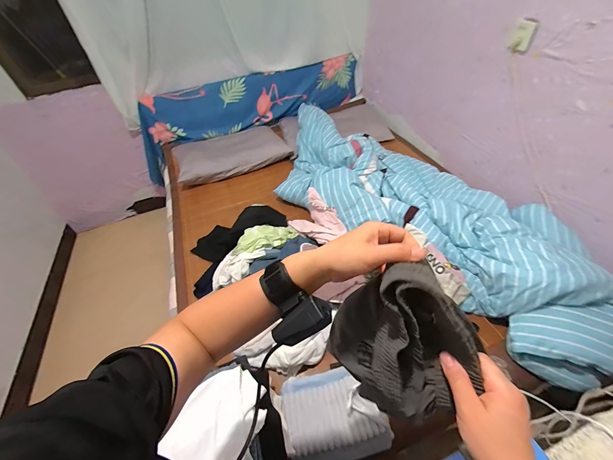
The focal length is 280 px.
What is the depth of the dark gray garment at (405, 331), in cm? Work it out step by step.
Opposite edges: (363, 285), (452, 409)
Real size ≈ 17.6 cm
Apparent size = √((452 − 363)² + (409 − 285)²) = 153 px
Distance = focal length × real size / apparent size = 280 × 17.6 / 153 = 32.2 cm
